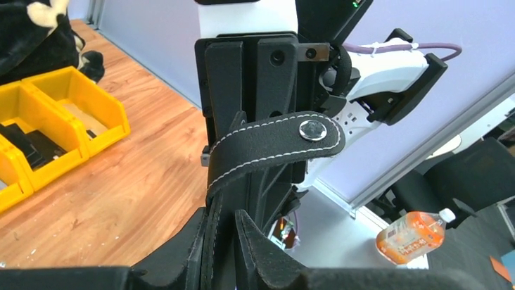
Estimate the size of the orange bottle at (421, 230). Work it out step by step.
Physical span ≈ 20.5 cm
Edges: (382, 254), (452, 212)
Span in pixels = √((452 - 382)² + (254 - 212)²) = 82 px
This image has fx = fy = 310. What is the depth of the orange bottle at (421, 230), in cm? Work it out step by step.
Distance = focal length × physical span / span in pixels = 310 × 20.5 / 82 = 77.5 cm
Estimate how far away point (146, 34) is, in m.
0.944
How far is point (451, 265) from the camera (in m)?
2.725
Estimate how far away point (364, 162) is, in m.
0.870
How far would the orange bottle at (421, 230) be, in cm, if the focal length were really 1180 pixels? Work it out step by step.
Distance = focal length × physical span / span in pixels = 1180 × 20.5 / 82 = 295.0 cm
